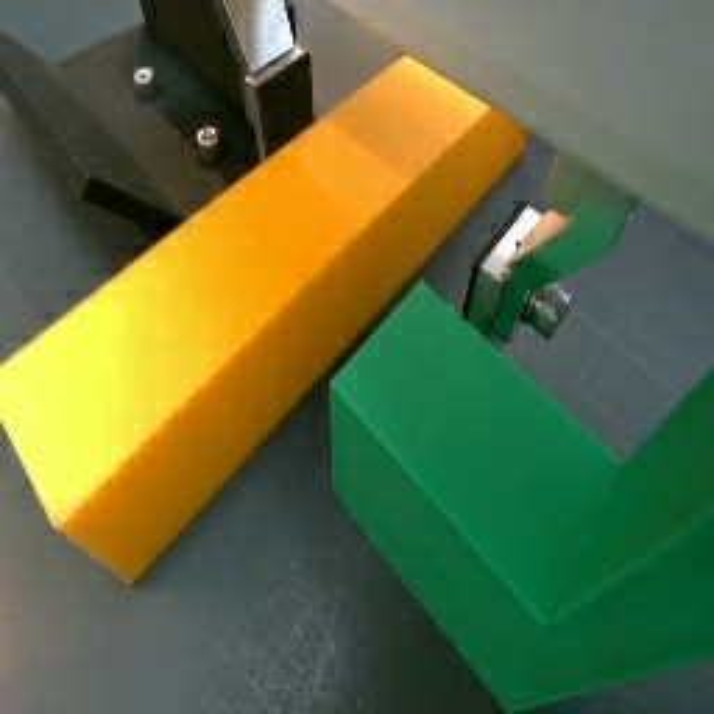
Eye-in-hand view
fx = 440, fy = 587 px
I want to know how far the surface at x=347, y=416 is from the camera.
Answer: Around 9.1 centimeters
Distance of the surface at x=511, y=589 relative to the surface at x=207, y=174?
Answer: Around 16.0 centimeters
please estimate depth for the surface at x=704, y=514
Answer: Around 4.0 centimeters
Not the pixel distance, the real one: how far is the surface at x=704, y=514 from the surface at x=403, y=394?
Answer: Around 5.3 centimeters
